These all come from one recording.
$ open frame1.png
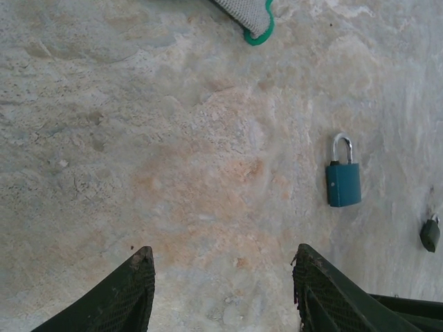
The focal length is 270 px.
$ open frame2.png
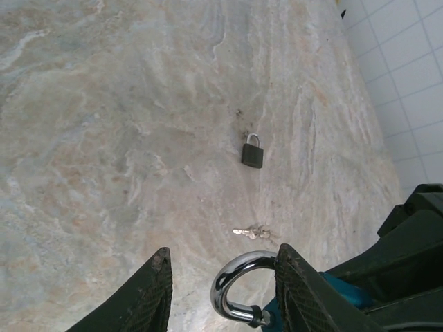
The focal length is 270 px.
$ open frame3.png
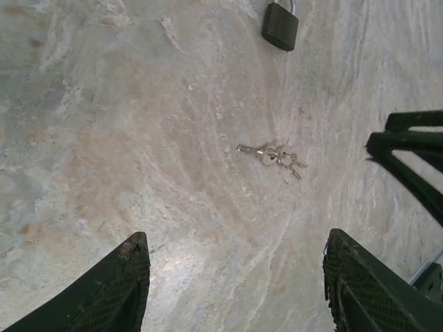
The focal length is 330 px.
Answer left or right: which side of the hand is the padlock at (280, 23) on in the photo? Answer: right
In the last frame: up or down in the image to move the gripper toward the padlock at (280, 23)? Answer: up
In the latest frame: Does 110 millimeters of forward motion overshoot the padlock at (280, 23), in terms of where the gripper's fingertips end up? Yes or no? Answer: no
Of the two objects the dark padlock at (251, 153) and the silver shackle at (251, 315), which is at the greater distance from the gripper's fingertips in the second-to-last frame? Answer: the dark padlock
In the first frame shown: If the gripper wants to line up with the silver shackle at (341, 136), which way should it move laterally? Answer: right
